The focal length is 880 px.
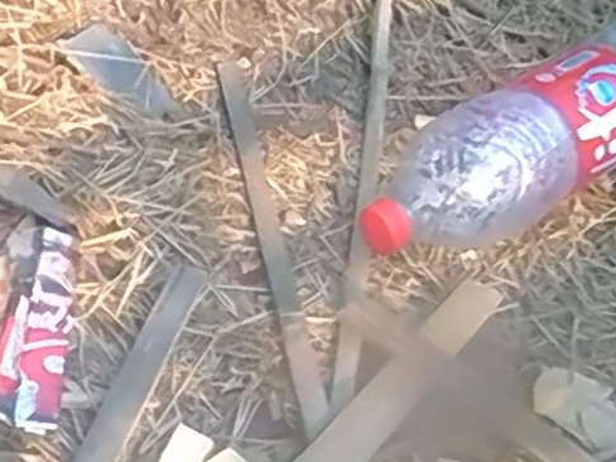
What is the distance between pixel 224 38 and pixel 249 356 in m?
0.257

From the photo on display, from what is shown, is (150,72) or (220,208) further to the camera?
(150,72)

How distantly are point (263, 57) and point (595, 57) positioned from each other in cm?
22.3

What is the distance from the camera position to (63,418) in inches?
16.72

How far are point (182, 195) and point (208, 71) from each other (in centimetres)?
11.5

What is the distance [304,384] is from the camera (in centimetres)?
45.9

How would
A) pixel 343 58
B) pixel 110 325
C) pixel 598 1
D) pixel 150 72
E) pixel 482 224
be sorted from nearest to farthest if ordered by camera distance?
pixel 110 325, pixel 482 224, pixel 150 72, pixel 343 58, pixel 598 1

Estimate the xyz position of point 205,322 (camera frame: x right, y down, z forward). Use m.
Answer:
(-0.056, 0.050, 0.474)

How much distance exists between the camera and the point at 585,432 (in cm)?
47.5

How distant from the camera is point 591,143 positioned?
52.3 cm

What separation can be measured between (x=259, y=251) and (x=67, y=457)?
164 mm

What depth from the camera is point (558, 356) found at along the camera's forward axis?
511mm

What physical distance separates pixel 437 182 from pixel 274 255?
0.103 metres

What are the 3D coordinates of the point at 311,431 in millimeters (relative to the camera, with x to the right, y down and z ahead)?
(2, 102, 445)

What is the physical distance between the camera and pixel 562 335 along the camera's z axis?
20.49 inches

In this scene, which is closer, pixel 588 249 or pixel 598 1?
pixel 588 249

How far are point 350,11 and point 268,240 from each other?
255mm

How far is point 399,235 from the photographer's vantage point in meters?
0.498

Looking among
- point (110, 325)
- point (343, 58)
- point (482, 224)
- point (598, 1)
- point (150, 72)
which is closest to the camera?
point (110, 325)

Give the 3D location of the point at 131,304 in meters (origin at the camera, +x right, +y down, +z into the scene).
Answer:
(-0.095, 0.040, 0.470)

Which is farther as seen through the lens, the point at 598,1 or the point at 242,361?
the point at 598,1

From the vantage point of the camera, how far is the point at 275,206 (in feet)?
1.766

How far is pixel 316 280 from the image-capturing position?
510 mm
